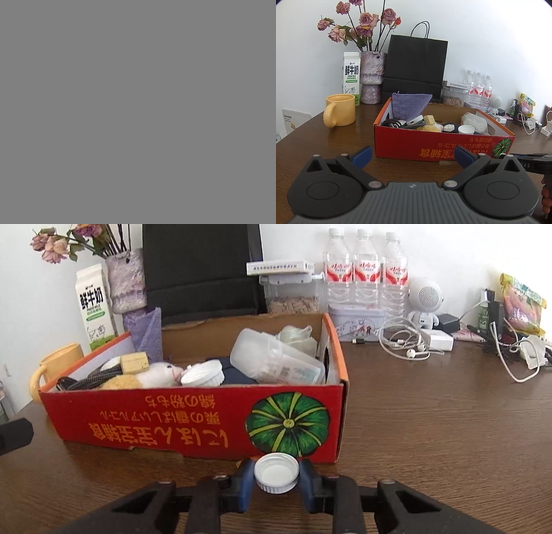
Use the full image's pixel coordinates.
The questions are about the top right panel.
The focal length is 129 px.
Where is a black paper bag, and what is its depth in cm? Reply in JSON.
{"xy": [416, 67], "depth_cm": 52.2}
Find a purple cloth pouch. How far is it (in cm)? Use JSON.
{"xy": [409, 107], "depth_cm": 39.8}
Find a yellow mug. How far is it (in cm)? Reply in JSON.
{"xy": [339, 110], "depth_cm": 31.7}
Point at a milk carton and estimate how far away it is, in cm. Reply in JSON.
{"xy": [351, 77], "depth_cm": 47.4}
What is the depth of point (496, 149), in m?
0.248
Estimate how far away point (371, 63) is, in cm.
49.5
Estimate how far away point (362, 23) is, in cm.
36.3
